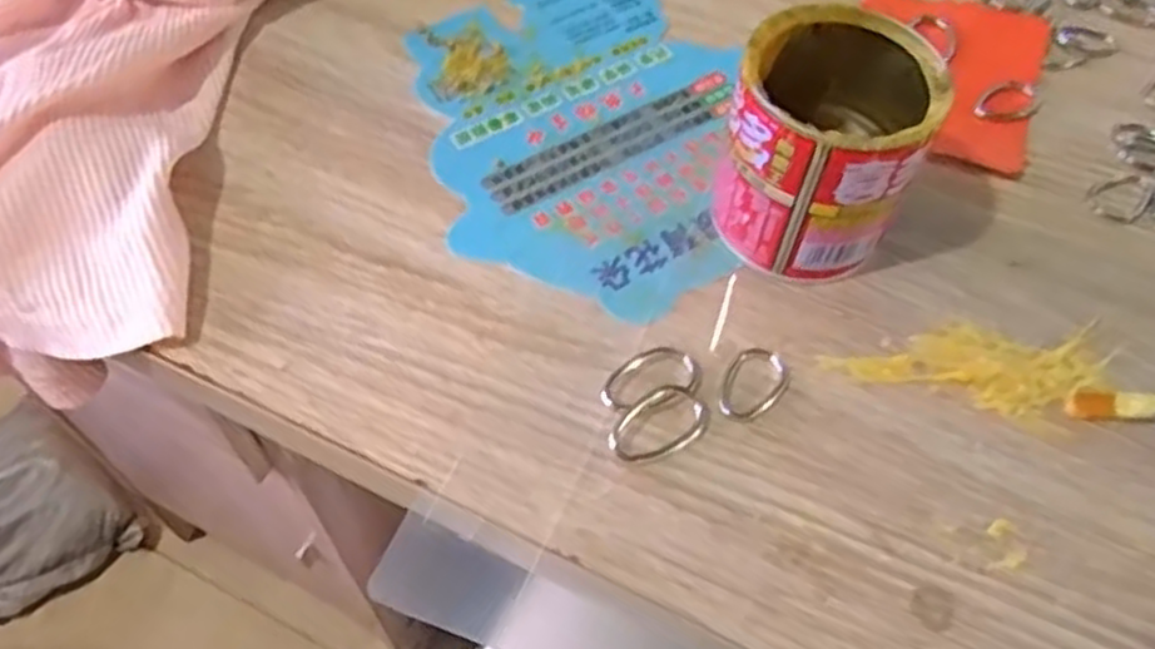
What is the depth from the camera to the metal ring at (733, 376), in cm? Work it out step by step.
Edge pixels: (753, 347), (753, 419)
True size parallel to the image plane ≈ 2.4 cm
Size in pixels = 419 - 347 = 72 px
Focal length ≈ 900 px
Distance = focal length * true size / size in pixels = 900 * 2.4 / 72 = 30.0 cm
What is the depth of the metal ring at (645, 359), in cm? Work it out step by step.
Edge pixels: (599, 394), (701, 368)
True size parallel to the image plane ≈ 3.4 cm
Size in pixels = sqrt((701 - 599)^2 + (394 - 368)^2) = 105 px
Distance = focal length * true size / size in pixels = 900 * 3.4 / 105 = 29.1 cm
